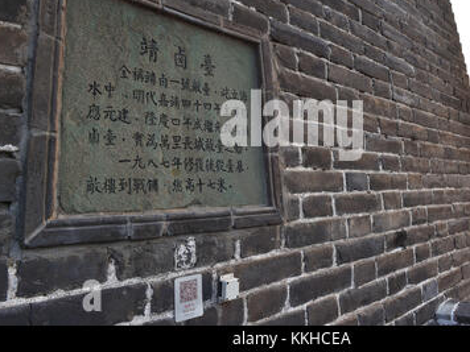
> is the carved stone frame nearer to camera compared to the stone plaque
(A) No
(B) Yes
(B)
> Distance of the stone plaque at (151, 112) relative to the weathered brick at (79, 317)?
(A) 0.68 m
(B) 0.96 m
(A)
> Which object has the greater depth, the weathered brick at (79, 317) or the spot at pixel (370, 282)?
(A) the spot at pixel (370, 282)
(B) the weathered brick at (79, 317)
(A)
